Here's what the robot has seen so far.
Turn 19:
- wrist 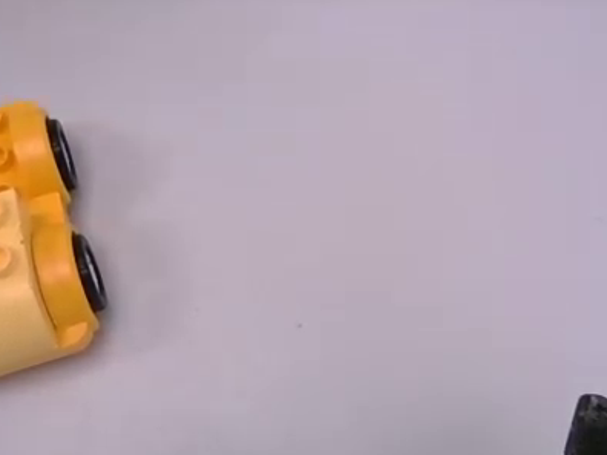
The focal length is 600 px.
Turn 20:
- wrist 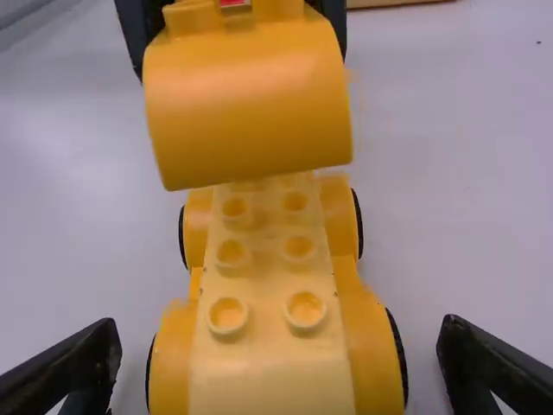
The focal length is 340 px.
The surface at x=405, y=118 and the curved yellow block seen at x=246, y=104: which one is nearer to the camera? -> The curved yellow block seen at x=246, y=104.
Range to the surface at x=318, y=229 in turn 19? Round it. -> ~9 inches.
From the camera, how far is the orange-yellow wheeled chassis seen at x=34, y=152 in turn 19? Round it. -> ~8 inches.
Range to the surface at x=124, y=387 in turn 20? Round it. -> ~4 inches.
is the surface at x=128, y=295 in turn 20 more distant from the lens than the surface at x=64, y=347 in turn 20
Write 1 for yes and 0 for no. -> 1
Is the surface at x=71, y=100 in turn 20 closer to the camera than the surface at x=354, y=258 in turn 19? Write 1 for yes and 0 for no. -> 0
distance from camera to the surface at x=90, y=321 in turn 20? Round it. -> ~5 inches.
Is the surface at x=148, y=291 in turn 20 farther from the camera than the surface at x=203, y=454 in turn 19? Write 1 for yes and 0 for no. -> 0
